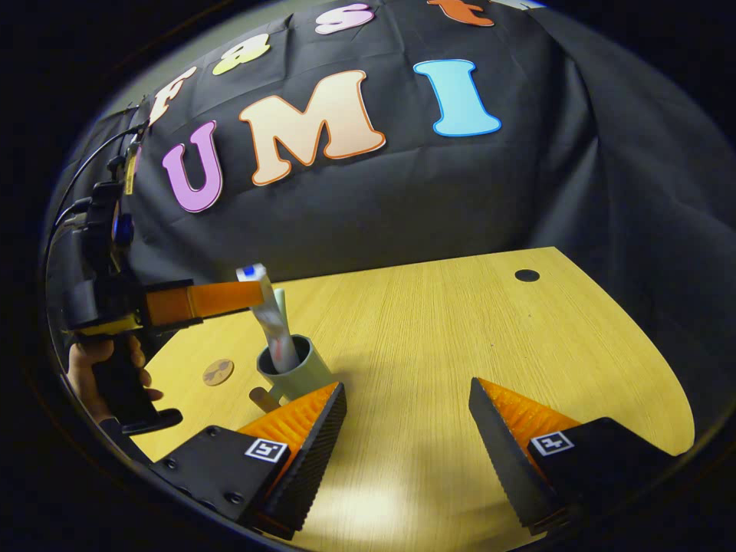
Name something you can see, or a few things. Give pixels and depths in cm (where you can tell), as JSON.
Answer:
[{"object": "toothbrush", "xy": [280, 300]}, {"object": "cup", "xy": [299, 374], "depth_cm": 24.6}]

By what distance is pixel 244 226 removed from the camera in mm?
677

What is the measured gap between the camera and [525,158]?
447 mm

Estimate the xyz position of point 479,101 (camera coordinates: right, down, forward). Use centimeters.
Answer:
(24.1, -48.5, 40.1)

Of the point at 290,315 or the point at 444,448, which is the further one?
the point at 290,315

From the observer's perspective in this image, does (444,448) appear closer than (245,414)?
Yes

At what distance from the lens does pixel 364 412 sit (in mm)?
261

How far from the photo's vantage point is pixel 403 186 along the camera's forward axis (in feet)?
1.822

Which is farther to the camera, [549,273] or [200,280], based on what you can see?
[200,280]

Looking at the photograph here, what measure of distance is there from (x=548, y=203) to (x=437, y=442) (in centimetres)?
65.5

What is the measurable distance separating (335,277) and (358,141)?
1.374 ft

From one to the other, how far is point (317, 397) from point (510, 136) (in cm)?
66.6

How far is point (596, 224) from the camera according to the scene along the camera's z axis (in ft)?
1.493

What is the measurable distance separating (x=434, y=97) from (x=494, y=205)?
0.353m

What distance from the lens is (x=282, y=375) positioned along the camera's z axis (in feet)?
0.781

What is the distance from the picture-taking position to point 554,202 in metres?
0.484

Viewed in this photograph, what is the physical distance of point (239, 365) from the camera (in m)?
0.410

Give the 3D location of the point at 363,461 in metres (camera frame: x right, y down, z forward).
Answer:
(-0.016, 0.226, 0.193)
